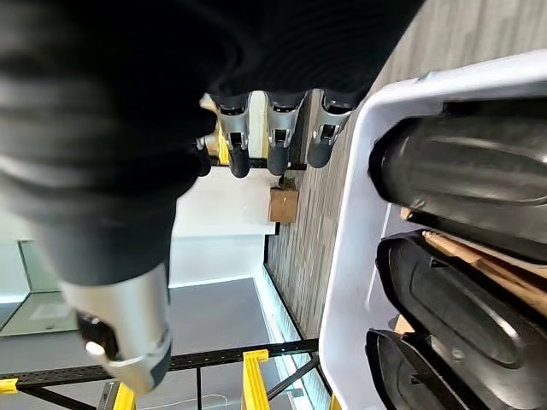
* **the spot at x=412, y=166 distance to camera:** 13 in.
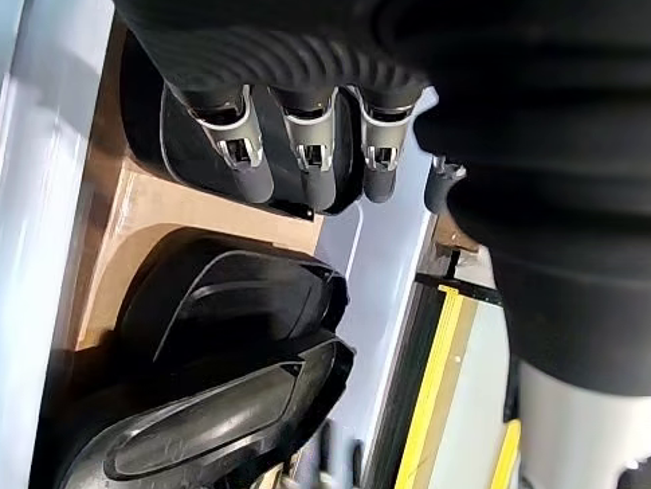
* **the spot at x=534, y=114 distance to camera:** 2 in.
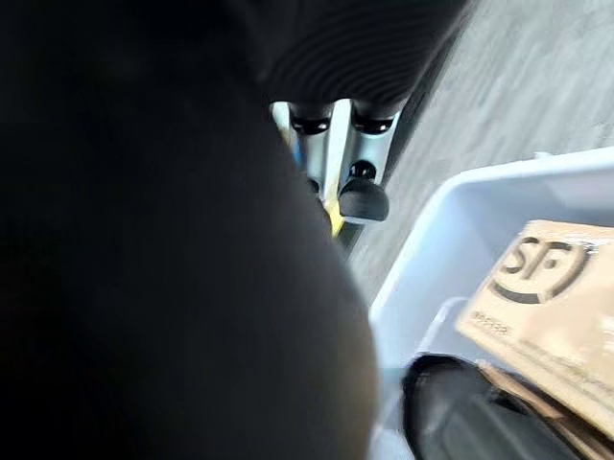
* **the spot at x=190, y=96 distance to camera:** 2 in.
